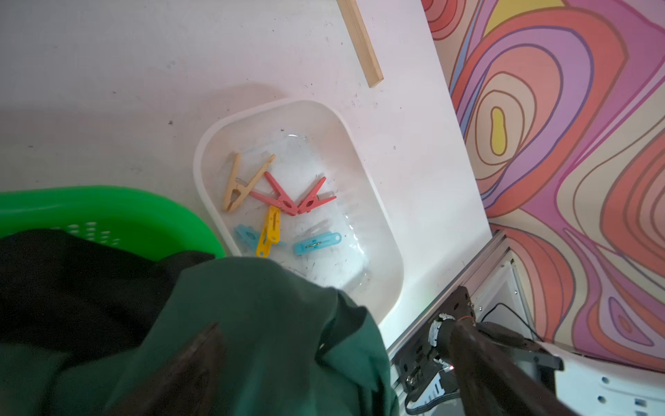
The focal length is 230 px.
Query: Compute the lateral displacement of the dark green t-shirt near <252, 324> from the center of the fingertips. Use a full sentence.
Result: The lateral move that lines the hand up with the dark green t-shirt near <252, 324> is 4.0 cm left.
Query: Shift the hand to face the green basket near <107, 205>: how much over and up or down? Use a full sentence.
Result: Aligning the claw with the green basket near <107, 205> in the gripper frame takes 12.7 cm left and 2.9 cm up.
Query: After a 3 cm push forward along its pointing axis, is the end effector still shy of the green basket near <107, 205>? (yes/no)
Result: yes
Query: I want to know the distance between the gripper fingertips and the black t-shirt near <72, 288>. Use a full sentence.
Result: The distance from the fingertips to the black t-shirt near <72, 288> is 13.8 cm.
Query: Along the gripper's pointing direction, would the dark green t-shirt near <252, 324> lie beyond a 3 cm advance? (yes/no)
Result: no
